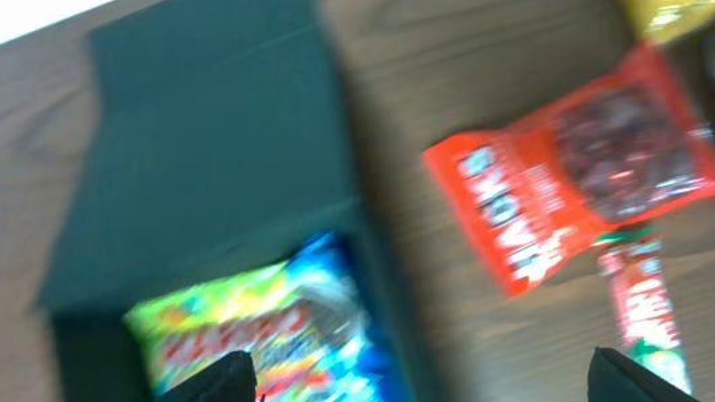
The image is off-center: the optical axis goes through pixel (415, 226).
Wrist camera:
hey, could you tell me where the yellow packet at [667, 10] is compared to the gripper's fingertips? i'd like x, y, z in cm, with the camera's axes being x forward, y left, z up.
Answer:
[18.5, -16.4, 17.6]
